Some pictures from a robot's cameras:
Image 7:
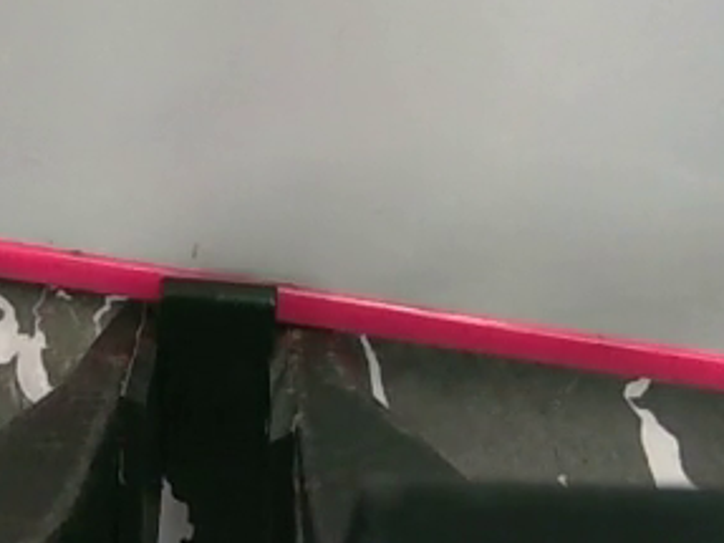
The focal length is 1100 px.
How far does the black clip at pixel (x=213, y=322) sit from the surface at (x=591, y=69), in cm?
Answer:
5.8 centimeters
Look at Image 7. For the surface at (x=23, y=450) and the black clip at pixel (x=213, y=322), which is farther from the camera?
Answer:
the black clip at pixel (x=213, y=322)
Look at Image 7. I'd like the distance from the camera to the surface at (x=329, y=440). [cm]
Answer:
9.4 centimeters
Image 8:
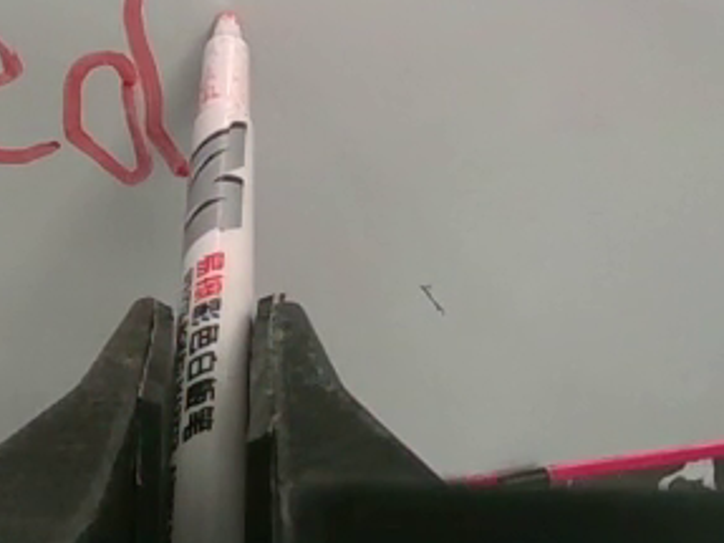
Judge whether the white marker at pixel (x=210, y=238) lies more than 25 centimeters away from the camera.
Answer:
nope
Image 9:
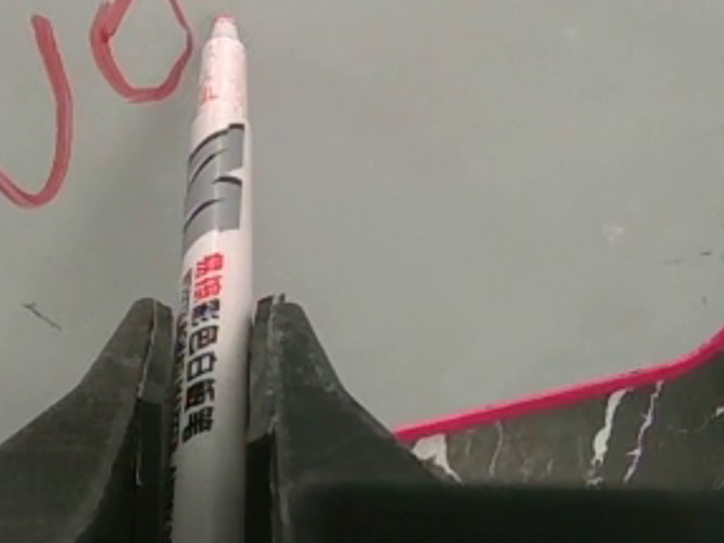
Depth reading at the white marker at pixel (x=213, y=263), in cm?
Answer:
13.3 centimeters
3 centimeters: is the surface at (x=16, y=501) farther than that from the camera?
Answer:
yep
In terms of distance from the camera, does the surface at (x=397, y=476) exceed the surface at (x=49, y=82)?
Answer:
nope
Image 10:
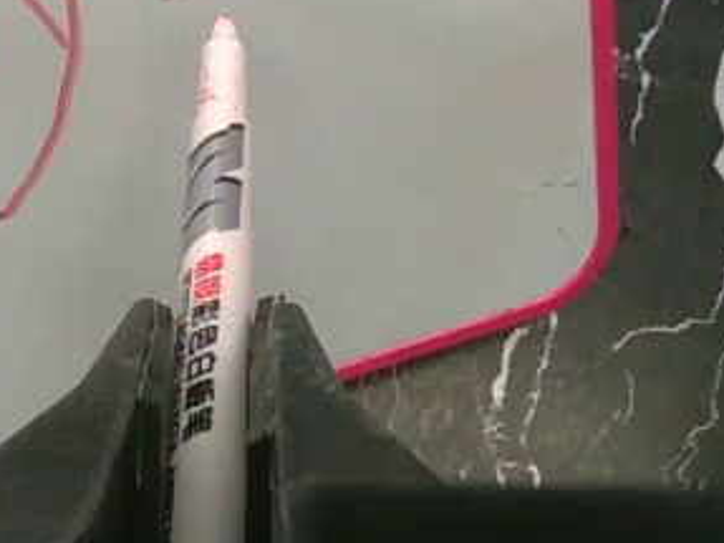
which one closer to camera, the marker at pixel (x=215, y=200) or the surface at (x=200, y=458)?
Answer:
the surface at (x=200, y=458)
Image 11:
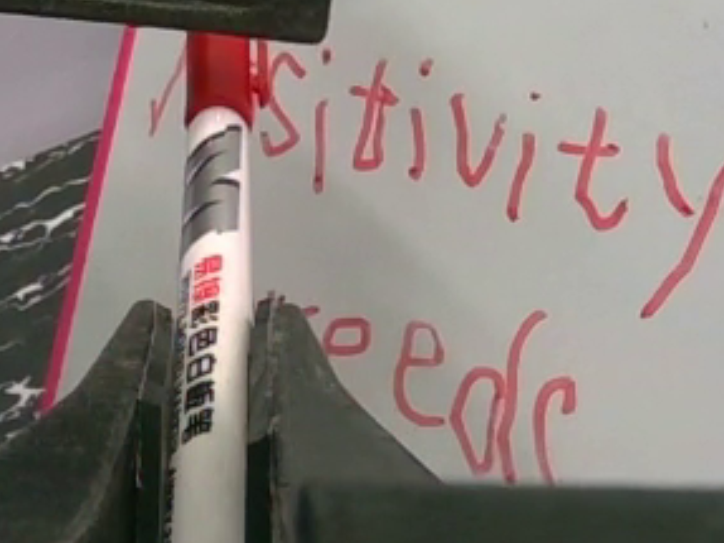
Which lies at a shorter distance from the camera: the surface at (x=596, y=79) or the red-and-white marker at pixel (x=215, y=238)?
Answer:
the red-and-white marker at pixel (x=215, y=238)
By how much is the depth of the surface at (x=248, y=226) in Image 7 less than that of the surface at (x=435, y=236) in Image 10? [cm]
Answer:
14.2 centimeters
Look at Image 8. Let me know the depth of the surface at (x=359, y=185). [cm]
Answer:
22.5 centimeters
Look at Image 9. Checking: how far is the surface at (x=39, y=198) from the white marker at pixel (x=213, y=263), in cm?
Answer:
9.8 centimeters
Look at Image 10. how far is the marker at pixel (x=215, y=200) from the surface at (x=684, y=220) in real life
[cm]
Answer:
23.5 centimeters
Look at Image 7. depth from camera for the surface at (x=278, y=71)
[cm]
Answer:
13.6 centimeters
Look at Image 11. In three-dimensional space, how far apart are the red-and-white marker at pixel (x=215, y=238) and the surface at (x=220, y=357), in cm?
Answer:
2.3 centimeters
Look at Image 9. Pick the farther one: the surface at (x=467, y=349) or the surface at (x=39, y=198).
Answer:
the surface at (x=467, y=349)
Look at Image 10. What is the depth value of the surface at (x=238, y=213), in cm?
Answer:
15.9 centimeters
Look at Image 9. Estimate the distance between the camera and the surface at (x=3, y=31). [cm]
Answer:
19.1 centimeters
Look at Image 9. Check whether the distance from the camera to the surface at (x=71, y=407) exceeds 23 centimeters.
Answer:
nope
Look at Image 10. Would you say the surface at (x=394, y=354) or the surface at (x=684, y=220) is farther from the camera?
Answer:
the surface at (x=684, y=220)
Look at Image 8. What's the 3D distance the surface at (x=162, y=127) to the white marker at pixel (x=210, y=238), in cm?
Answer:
6.3 centimeters
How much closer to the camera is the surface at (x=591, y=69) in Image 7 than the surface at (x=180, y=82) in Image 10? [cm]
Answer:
9.2 centimeters
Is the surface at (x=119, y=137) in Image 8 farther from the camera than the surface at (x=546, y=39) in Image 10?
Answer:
nope
